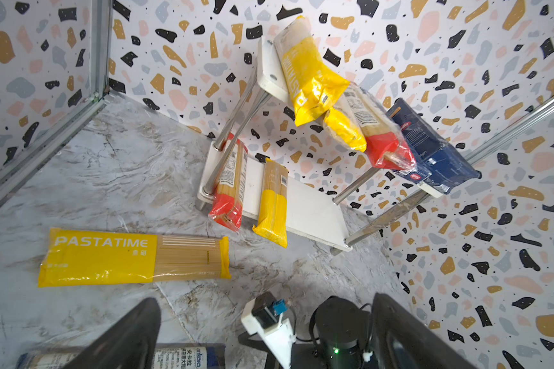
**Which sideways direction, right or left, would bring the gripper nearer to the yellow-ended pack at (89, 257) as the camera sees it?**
left

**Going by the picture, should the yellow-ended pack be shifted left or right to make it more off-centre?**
left

